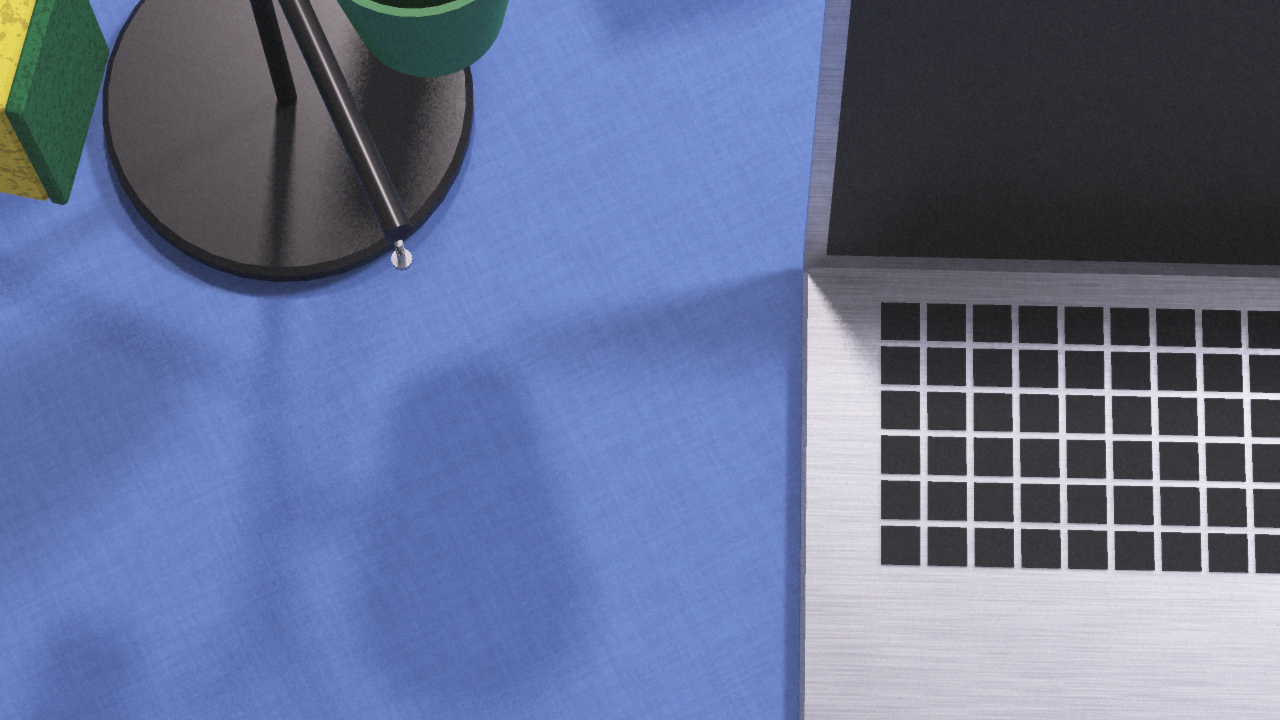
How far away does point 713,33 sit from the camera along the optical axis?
4.641 ft

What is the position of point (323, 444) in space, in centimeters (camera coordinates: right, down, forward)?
(-13.1, 3.5, 136.3)

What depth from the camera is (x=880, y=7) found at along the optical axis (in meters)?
1.240

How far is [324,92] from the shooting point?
108.5cm

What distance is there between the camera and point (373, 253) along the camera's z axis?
137.4 cm

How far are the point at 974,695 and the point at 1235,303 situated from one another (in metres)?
0.200

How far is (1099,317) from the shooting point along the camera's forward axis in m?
1.367

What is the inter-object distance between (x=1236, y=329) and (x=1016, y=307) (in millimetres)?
91

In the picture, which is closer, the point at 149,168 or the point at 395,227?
the point at 395,227

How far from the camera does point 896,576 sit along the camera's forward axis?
1.336 meters

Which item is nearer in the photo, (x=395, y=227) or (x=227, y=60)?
(x=395, y=227)

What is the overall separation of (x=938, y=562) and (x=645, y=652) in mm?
124

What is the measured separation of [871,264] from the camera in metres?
1.371

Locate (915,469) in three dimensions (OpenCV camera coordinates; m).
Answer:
(0.113, 0.045, 1.348)

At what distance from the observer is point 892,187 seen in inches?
52.28

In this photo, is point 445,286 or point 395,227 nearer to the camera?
point 395,227

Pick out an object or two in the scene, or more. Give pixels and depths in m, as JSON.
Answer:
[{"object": "bolt", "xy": [401, 257], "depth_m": 1.105}]

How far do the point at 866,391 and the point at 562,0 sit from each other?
21.8 cm
